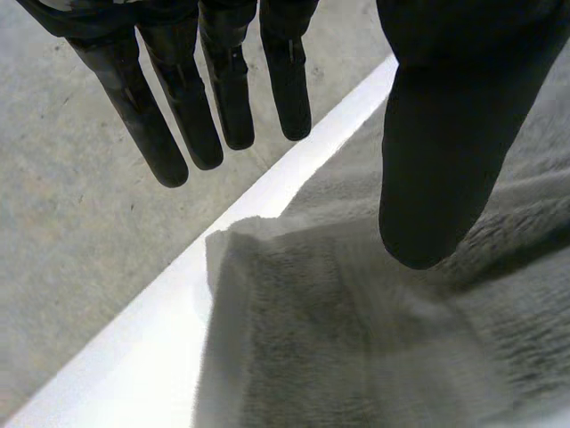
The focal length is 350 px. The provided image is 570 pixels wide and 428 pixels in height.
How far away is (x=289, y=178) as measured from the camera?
1.682 ft

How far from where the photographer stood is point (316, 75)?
67.2 cm

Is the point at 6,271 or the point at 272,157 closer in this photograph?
the point at 6,271

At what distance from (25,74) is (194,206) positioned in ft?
0.901

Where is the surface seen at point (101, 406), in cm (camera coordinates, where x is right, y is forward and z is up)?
(-17.1, 32.1, -17.5)

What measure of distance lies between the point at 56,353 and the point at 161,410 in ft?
0.948

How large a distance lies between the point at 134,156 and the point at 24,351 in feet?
0.958

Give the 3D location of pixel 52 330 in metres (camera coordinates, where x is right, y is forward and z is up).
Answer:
(-0.309, 0.457, -0.150)

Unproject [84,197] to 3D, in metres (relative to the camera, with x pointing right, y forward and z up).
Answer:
(-0.277, 0.477, 0.027)

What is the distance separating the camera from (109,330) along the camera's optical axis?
0.467 metres

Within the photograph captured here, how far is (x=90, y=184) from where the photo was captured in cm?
48.0

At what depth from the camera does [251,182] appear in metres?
0.602

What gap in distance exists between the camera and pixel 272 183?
54.1 cm

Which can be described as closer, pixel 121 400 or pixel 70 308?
pixel 121 400

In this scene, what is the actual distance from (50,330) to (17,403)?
92 millimetres

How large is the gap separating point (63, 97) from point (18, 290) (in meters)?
0.258

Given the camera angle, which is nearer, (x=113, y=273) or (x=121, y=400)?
(x=121, y=400)

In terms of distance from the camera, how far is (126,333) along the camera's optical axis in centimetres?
42.4

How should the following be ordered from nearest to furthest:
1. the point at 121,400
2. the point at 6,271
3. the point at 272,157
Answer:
the point at 121,400, the point at 6,271, the point at 272,157

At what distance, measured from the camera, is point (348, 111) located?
0.598 m

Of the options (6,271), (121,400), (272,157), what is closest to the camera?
(121,400)

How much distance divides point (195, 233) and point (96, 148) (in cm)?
18.4

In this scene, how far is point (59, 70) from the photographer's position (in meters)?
0.462
